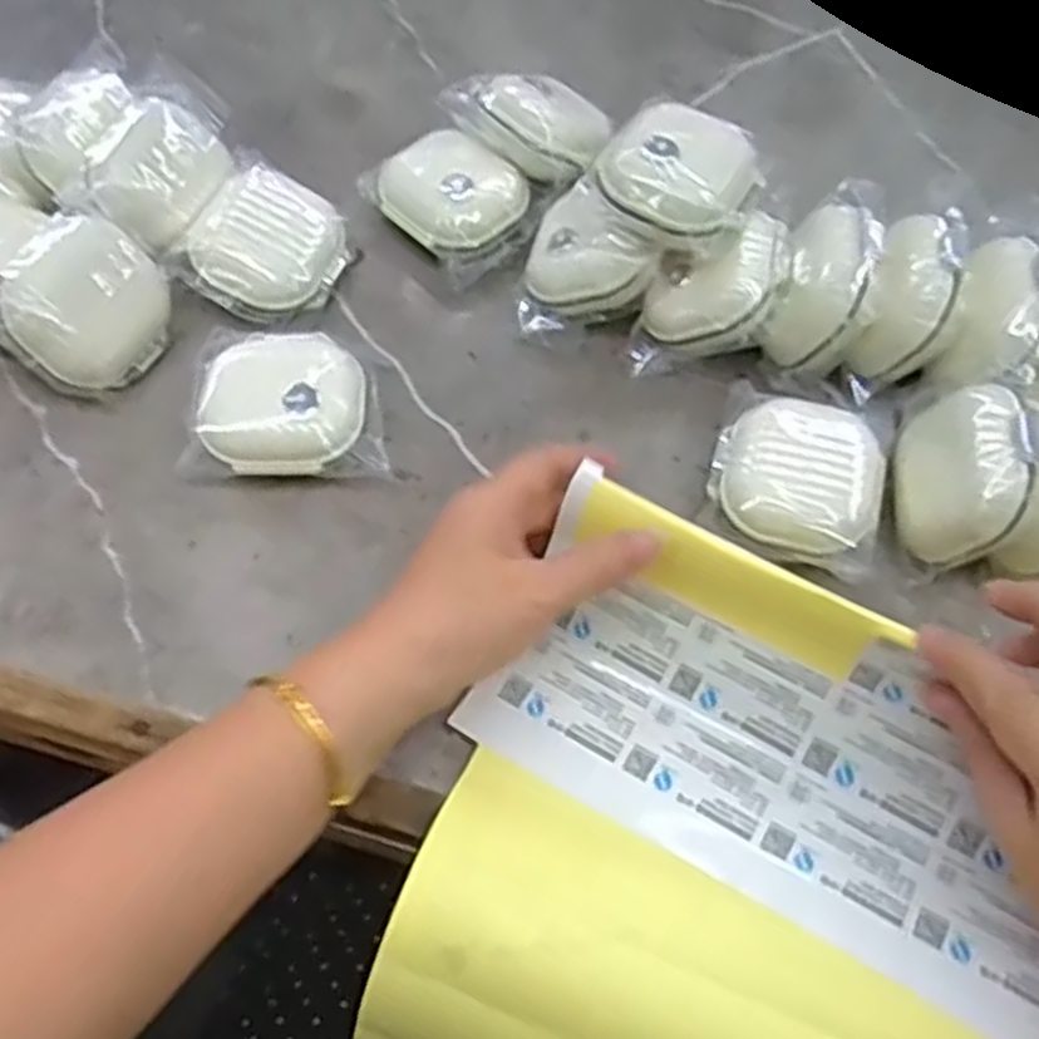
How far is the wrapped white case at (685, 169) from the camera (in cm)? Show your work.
Edge pixels: (615, 133), (744, 203)
Actual size ≈ 6.9 cm
Size in the image = √((744 - 615)² + (203 - 133)²) = 147 px
Focal length ≈ 990 px
Distance from the camera = focal length · actual size / size in the image = 990 · 6.9 / 147 = 46.5 cm
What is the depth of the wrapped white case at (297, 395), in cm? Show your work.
Edge pixels: (177, 465), (390, 466)
Actual size ≈ 10.3 cm
Size in the image = √((390 - 177)² + (466 - 465)²) = 213 px
Distance from the camera = focal length · actual size / size in the image = 990 · 10.3 / 213 = 47.9 cm
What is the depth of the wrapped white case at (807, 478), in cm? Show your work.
Edge pixels: (711, 462), (882, 505)
Actual size ≈ 8.1 cm
Size in the image = √((882 - 711)² + (505 - 462)²) = 176 px
Distance from the camera = focal length · actual size / size in the image = 990 · 8.1 / 176 = 45.6 cm
